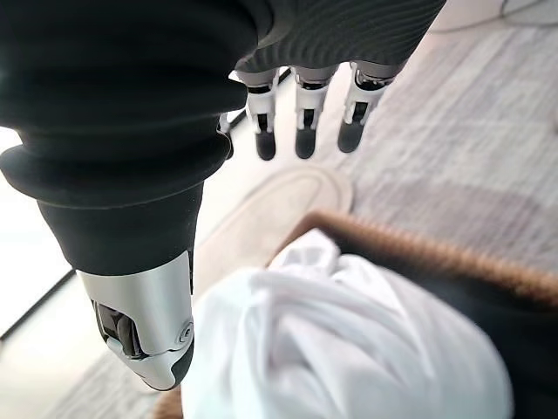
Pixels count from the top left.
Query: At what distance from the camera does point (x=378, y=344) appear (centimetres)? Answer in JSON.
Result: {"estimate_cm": 15.9}
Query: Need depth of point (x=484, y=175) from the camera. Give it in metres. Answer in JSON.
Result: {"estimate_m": 0.517}
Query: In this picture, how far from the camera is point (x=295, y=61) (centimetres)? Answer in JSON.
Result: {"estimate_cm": 10.6}
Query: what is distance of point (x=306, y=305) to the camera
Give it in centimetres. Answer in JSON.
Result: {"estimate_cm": 18.0}
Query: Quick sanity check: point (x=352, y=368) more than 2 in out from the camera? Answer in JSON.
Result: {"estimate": true}
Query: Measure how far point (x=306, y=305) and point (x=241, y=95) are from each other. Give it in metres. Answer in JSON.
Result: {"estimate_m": 0.144}
